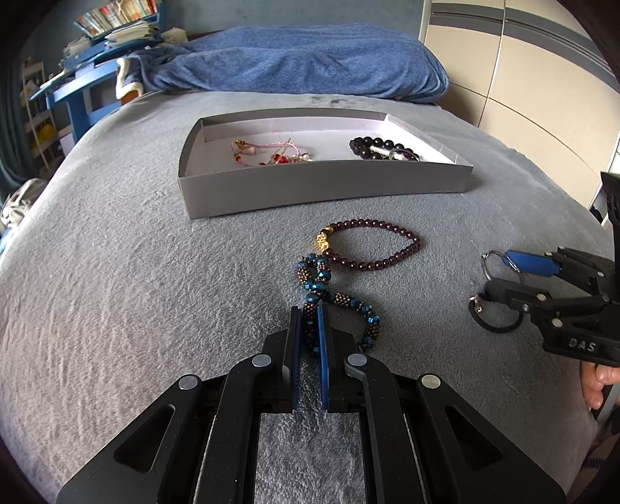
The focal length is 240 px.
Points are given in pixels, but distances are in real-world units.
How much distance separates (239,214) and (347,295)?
0.099 metres

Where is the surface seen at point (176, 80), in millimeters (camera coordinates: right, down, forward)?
(-480, -631, 581)

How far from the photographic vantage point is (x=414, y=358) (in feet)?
0.340

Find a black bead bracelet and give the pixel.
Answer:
[382, 149]

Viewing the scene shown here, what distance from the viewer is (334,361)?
76 mm

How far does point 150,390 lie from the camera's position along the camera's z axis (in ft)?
0.262

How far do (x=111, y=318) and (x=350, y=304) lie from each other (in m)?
0.140

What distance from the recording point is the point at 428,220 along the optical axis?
0.609 feet

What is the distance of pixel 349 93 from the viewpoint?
747 mm

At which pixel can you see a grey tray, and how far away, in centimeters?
(326, 186), 17.6 centimeters

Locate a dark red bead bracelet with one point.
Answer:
(372, 244)

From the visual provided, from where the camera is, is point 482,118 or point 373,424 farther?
point 482,118

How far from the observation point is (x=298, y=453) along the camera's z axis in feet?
0.234

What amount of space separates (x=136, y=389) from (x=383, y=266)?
0.513 feet

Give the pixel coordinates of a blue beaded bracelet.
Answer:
(337,299)

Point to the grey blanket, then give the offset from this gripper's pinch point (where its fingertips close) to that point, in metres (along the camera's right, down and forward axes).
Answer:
[116,271], offset (-0.131, -0.024, -0.007)

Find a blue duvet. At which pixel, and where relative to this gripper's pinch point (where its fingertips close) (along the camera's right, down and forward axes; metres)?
(302, 62), offset (-0.026, -0.752, 0.541)

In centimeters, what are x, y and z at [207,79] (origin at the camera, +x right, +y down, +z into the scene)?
(-37.0, -63.9, 63.1)

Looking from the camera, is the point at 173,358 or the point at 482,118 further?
the point at 482,118

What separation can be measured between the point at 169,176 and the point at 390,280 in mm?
229

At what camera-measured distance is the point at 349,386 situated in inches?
2.61

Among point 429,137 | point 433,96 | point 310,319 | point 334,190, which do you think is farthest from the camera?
point 433,96

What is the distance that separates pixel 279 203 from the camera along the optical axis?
17.4cm
